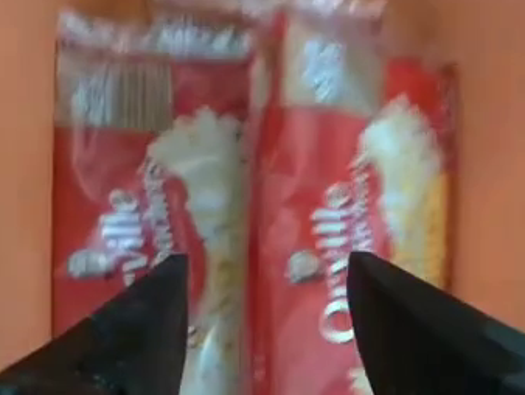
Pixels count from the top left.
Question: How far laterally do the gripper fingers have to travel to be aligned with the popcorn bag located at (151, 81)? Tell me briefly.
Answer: Probably 3.5 cm to the left.

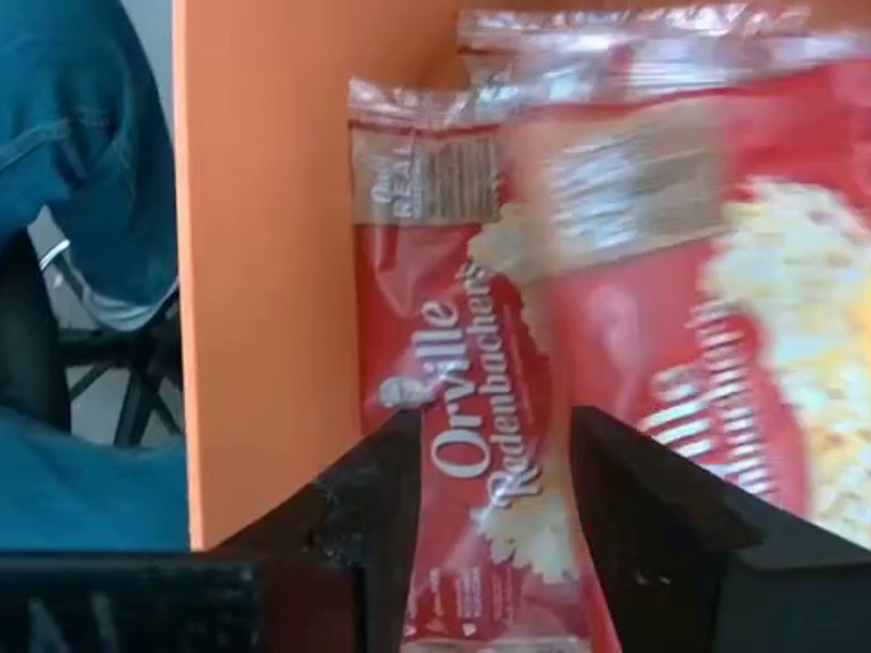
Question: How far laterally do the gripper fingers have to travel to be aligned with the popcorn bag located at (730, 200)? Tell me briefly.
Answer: Probably 5.7 cm to the right.

